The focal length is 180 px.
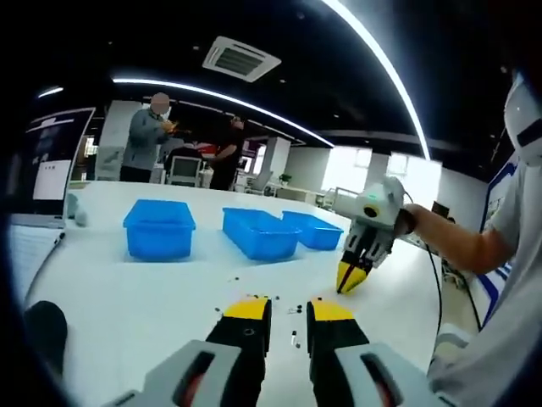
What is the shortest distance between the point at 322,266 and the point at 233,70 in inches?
115.21

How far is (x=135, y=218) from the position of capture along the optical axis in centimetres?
26.7

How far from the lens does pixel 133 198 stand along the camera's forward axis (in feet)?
1.490

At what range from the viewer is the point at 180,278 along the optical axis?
20.1 centimetres

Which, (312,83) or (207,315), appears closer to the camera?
(207,315)

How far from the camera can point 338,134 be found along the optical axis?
422.5 centimetres

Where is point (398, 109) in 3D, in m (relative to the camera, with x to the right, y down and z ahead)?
(1.984, -1.909, 2.174)

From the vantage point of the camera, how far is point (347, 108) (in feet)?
9.270

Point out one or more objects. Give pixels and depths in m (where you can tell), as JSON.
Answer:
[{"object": "table", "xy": [305, 278], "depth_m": 0.292}, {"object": "cable", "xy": [436, 279]}]

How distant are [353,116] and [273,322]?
4.010 meters

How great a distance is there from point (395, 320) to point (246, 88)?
12.458ft

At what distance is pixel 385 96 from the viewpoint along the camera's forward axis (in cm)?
196.1

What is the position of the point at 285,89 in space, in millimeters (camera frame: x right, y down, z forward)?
(36, -2380, 2622)

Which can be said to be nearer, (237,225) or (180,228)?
(180,228)

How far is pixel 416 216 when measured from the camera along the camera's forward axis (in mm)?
277

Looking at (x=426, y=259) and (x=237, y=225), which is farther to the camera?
(x=426, y=259)

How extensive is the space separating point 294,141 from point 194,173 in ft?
12.756

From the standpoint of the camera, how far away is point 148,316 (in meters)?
0.120
